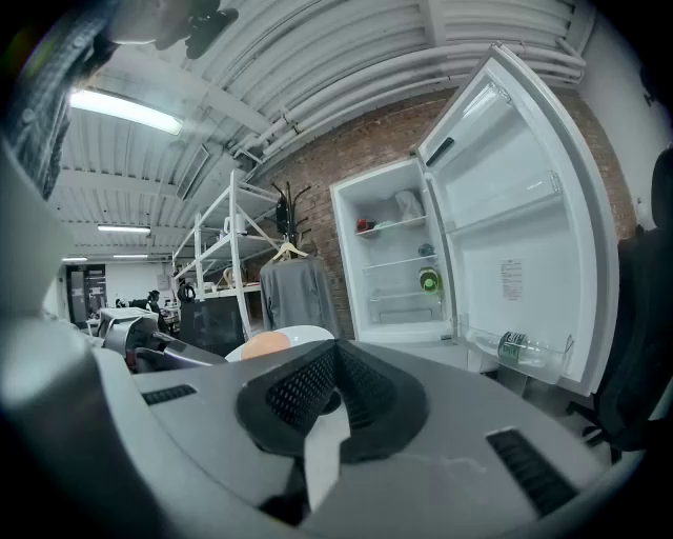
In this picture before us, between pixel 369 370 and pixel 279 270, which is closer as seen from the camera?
pixel 369 370

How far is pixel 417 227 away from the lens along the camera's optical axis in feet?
3.193

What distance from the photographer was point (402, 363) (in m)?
0.071

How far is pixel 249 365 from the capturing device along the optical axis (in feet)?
0.215

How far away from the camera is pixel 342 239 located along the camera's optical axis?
30.58 inches

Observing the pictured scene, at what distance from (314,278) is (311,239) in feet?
0.925

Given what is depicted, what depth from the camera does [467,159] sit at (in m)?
0.313

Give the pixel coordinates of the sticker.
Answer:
(511,280)

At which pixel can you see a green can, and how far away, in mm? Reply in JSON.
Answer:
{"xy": [428, 280], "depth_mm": 679}

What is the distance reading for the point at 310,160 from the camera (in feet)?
4.980

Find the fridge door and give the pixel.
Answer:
(527, 188)

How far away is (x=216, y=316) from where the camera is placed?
112.2 centimetres

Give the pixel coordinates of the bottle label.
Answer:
(511, 345)

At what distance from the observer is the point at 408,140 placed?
104.3 cm

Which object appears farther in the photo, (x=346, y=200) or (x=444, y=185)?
(x=346, y=200)

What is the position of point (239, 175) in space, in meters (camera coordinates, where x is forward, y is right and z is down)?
(1.768, -1.311, -1.226)

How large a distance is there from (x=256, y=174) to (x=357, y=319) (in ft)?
7.383

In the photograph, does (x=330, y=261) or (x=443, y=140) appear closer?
(x=443, y=140)

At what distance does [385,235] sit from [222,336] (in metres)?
1.483

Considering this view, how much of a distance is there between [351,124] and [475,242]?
164.3cm

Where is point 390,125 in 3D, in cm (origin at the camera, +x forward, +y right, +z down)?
(110.0, 47.5, -124.9)
